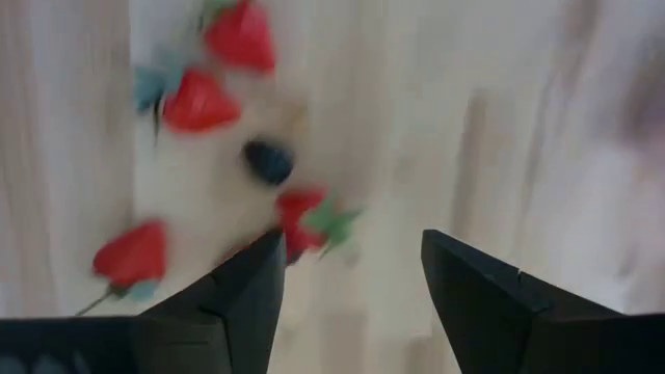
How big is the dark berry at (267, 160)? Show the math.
Actual span ≈ 3.0 cm
Endpoints: (242, 148), (291, 172)
Apparent span = √((291 - 242)² + (172 - 148)²) = 55 px
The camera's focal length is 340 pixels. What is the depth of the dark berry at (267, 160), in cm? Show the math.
Distance from the camera = focal length × actual span / apparent span = 340 × 3.0 / 55 = 18.5 cm
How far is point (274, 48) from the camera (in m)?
0.177
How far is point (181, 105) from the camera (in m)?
0.161
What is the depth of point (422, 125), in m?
0.195
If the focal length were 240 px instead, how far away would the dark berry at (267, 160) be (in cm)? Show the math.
Distance from the camera = focal length × actual span / apparent span = 240 × 3.0 / 55 = 13.1 cm
